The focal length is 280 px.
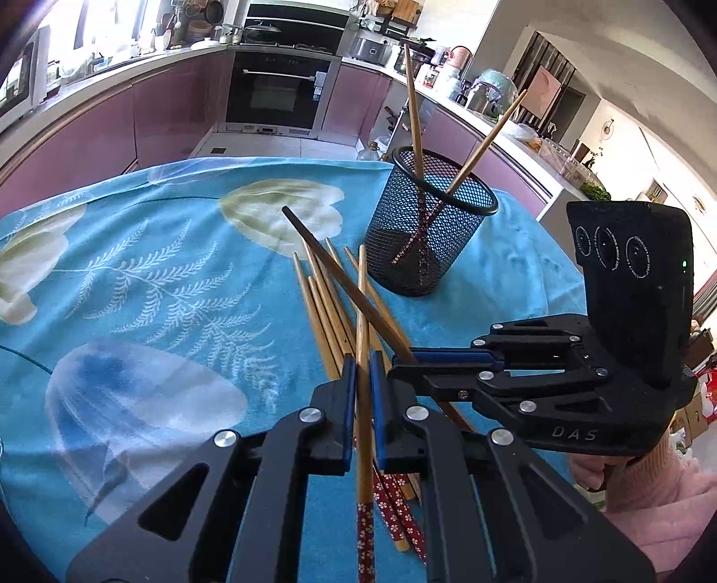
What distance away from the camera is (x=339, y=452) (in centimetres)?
6.9

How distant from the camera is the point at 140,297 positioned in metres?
0.15

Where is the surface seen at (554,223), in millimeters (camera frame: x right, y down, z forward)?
(556, -191, 637)

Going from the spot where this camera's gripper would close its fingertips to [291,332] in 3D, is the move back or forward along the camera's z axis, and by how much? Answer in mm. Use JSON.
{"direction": "forward", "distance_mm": 48}

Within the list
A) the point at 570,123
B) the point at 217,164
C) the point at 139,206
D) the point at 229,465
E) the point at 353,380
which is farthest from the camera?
the point at 570,123

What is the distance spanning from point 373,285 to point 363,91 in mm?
2278

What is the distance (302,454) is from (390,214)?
0.563 feet

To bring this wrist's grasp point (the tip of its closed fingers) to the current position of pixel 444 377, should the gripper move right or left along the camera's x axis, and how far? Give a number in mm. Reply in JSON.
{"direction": "right", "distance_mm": 40}

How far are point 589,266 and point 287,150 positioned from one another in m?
2.16

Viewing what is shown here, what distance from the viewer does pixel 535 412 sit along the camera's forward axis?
0.272 feet

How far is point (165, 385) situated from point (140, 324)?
49mm

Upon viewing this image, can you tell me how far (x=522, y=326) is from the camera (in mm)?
158

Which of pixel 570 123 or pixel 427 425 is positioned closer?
pixel 427 425

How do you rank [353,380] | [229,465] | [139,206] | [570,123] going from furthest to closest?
[570,123] → [139,206] → [353,380] → [229,465]

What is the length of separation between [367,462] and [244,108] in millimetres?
2460

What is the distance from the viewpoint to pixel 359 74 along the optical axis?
1.71 meters

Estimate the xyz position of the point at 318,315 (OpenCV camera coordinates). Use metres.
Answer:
(-0.030, 0.018, 0.192)

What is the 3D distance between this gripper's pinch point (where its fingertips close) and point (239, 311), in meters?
0.10

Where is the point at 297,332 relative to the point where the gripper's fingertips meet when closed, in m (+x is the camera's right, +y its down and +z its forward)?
(-0.042, -0.006, 0.049)

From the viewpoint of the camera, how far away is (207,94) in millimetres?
1389

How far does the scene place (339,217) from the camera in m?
0.27

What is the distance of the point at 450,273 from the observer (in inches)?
10.65

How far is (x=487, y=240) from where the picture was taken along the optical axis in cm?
34.4

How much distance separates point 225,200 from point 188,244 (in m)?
0.07

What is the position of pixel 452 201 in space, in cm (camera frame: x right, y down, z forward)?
(5.7, -5.5, 16.0)

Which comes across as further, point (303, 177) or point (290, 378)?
point (303, 177)
